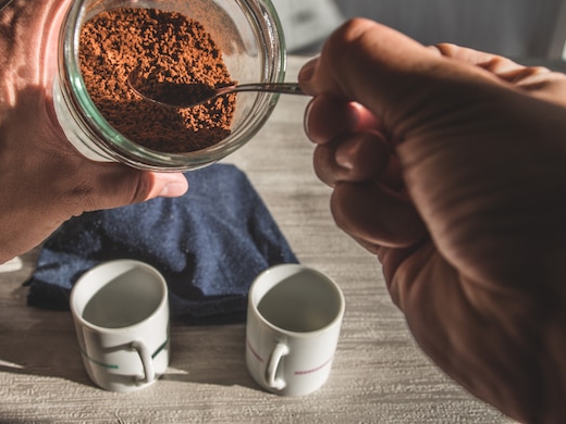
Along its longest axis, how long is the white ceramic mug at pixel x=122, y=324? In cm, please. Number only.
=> 7.5
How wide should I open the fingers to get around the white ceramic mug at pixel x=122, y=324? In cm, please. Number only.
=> 5.3
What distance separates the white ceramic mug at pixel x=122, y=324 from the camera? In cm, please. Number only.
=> 57.4
